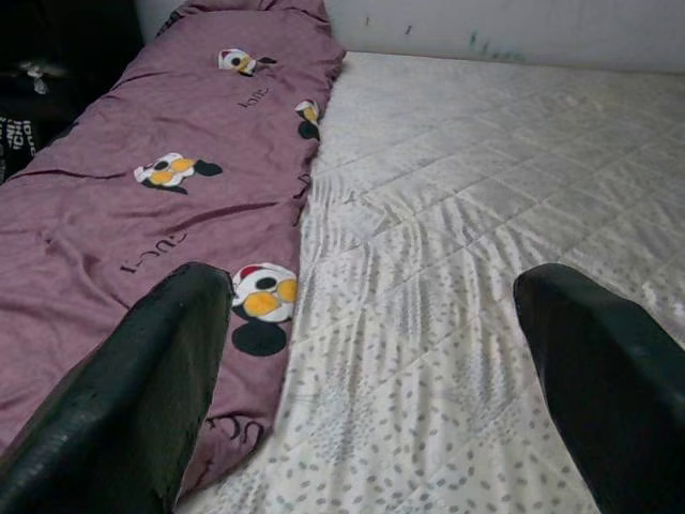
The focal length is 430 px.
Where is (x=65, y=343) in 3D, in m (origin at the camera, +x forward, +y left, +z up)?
(0.445, 0.286, -0.092)

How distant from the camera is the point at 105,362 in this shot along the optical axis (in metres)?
0.06

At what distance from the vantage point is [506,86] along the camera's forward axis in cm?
109.8

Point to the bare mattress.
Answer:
(460,246)

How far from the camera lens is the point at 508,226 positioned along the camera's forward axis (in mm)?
655

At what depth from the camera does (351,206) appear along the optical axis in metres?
0.68

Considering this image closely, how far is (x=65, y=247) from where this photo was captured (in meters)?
0.54

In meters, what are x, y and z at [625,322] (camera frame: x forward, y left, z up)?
(0.070, -0.045, -0.011)

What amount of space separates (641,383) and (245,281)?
48.6 centimetres

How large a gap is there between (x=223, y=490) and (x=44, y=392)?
0.19 meters

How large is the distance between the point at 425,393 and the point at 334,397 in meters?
0.09

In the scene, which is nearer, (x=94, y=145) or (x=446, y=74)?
(x=94, y=145)

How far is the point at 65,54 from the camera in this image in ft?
3.33

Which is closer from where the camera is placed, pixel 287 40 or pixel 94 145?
pixel 94 145

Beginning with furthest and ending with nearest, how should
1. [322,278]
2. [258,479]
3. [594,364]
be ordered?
[322,278] > [258,479] > [594,364]

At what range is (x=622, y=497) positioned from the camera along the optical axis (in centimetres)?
6.8

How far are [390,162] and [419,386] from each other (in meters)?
0.45

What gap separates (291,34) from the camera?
1.08 meters
